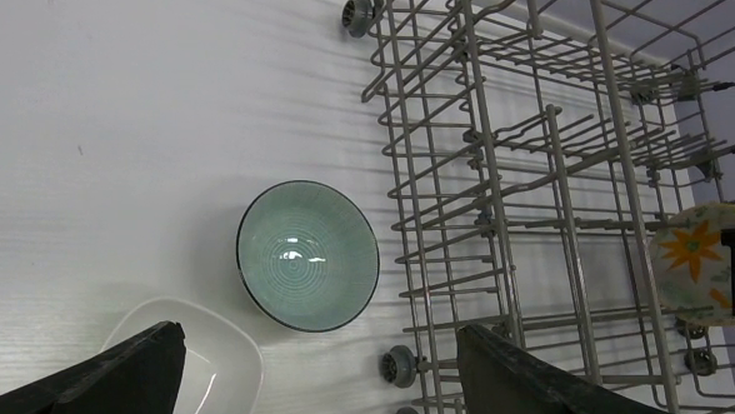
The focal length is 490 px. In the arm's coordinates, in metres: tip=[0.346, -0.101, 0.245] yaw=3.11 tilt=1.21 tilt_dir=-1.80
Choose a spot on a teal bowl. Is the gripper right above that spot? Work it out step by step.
Teal bowl: pixel (308, 252)
Where the gripper would land: (186, 377)
Gap right in the image ≈ 0.081 m
Gap up in the image ≈ 0.097 m
Image right, in the arm's axes = (cos(yaw), sin(yaw)) = (cos(3.11), sin(3.11)) = (-1.000, 0.032)
Image up, in the arm's axes = (-sin(yaw), cos(yaw)) = (-0.032, -1.000)
Move = gap right × image right + gap up × image up = 0.081 × (-1.000, 0.032) + 0.097 × (-0.032, -1.000) = (-0.084, -0.094) m
New position = tip + move = (0.346, -0.101) + (-0.084, -0.094) = (0.262, -0.195) m
Distance to move = √((-0.084)² + (-0.094)²) = 0.126 m
Lined up (within 0.02 m)? 0.126 ≥ 0.02, so no
